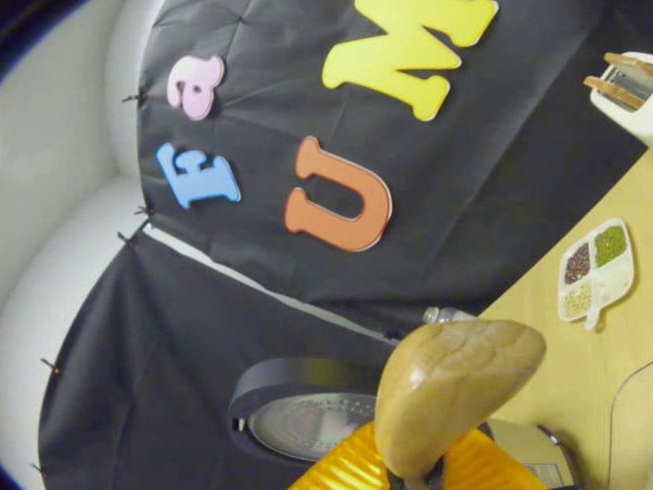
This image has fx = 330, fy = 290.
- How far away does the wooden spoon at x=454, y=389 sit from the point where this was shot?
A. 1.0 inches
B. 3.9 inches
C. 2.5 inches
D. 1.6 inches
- C.
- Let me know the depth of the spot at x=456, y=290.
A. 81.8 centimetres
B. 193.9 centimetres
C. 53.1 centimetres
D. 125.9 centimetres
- A.
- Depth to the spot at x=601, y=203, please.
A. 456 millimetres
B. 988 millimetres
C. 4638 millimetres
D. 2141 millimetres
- A.
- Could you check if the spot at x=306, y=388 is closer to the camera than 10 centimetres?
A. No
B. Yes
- A.
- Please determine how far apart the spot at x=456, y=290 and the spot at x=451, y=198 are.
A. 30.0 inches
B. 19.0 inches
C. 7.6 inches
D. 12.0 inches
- D.
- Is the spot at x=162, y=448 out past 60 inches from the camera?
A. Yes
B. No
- B.
